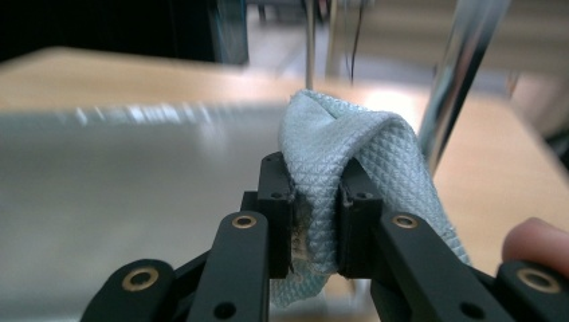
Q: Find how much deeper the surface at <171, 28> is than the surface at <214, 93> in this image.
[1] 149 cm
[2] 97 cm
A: 2
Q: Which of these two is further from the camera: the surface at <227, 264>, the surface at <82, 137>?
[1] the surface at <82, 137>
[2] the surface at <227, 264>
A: 1
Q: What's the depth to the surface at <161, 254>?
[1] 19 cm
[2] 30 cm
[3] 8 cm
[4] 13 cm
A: 1
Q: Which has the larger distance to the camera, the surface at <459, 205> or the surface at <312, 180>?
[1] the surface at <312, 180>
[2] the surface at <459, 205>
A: 2
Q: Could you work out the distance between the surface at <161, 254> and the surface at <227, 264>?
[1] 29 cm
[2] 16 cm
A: 2
